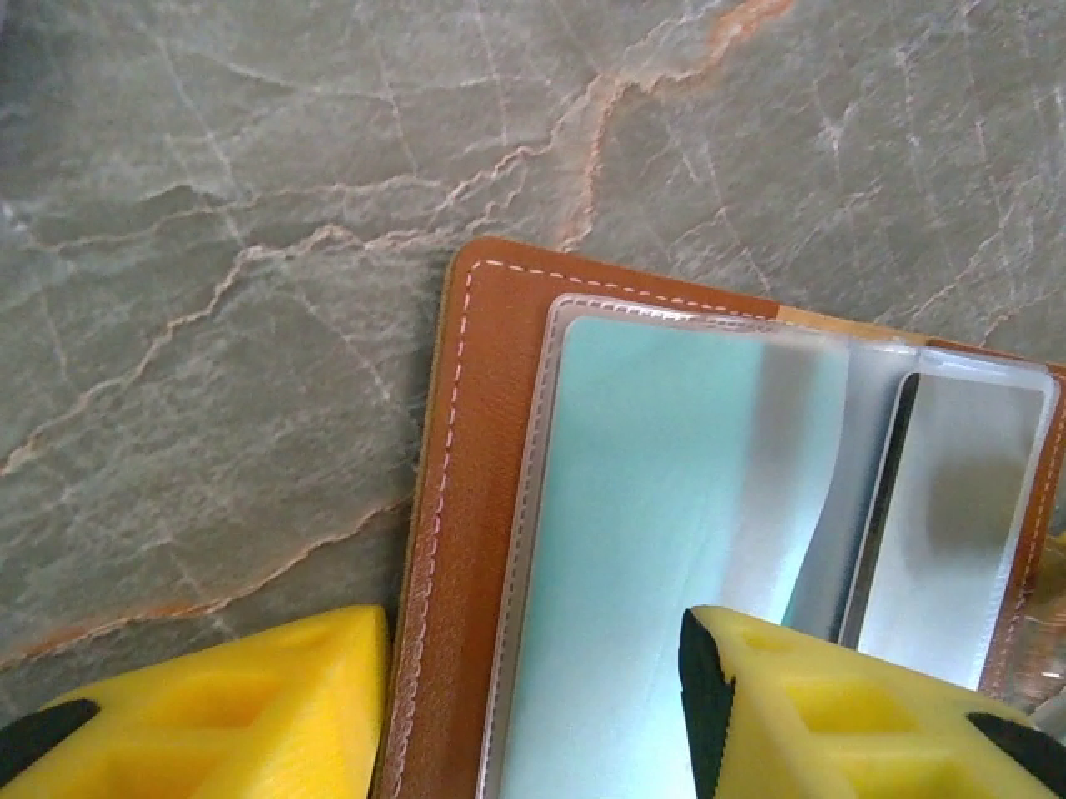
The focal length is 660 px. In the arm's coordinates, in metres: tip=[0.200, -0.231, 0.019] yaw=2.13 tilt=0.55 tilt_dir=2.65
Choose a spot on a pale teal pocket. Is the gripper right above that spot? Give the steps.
Pale teal pocket: at (667, 500)
Where the gripper would land: (523, 633)
Offset right in the picture ≈ 0.024 m
Offset up in the picture ≈ 0.017 m
Picture right, in the arm's axes = (cos(yaw), sin(yaw)) = (cos(2.13), sin(2.13)) = (-0.531, 0.848)
Picture up, in the arm's axes = (-sin(yaw), cos(yaw)) = (-0.848, -0.531)
Move = offset right * picture right + offset up * picture up = 0.024 * (-0.531, 0.848) + 0.017 * (-0.848, -0.531) = (-0.027, 0.011) m
Goal = tip + move = (0.200, -0.231) + (-0.027, 0.011) = (0.173, -0.220) m
Distance to move = sqrt((-0.027)^2 + 0.011^2) = 0.029 m
Lined up (within 0.02 m)? 0.029 >= 0.02, so no
